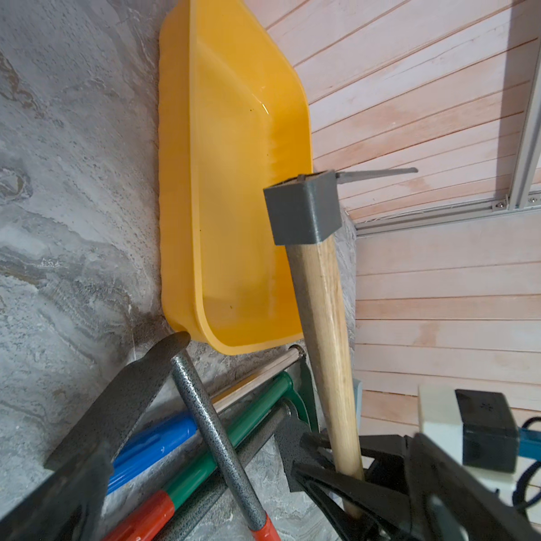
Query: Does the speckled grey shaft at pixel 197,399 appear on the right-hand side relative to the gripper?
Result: no
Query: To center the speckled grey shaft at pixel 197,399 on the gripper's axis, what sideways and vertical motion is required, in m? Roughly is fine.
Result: 0.05 m left / 0.13 m down.
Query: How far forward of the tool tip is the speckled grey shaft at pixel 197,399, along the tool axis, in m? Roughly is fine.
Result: 0.14 m forward.
